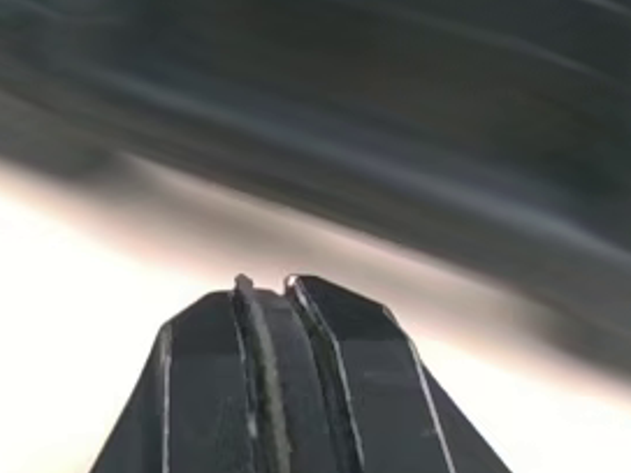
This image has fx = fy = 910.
- Which is nearer to the camera, would you say: the point at [370, 393] or the point at [606, 307]?
= point at [370, 393]
- As seen in the photo, which lies farther from the camera: the point at [599, 383] or the point at [416, 411]?
= point at [599, 383]
- What is the distance between the camera and the point at [33, 172] in centimetres? Leave out the unit.
= 19.7
- What's the distance between the point at [441, 455] and the point at [370, 393] in centimetres? Leave out the unit.
= 0.7
